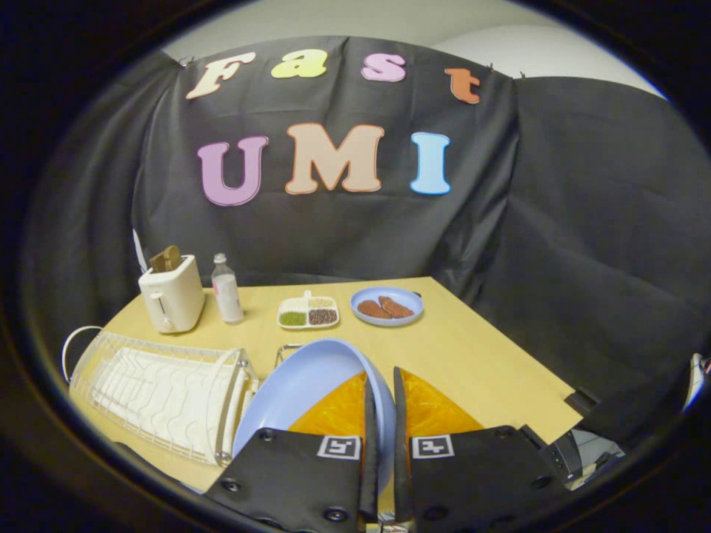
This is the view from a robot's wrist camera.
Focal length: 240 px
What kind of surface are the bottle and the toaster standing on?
A light wooden-looking table
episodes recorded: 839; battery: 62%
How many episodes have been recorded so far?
839 episodes
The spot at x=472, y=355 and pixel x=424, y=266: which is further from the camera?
pixel x=424, y=266
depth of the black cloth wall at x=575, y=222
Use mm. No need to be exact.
587 millimetres
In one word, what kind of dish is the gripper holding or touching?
Plate
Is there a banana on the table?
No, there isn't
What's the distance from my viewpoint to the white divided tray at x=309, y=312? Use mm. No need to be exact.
615 millimetres
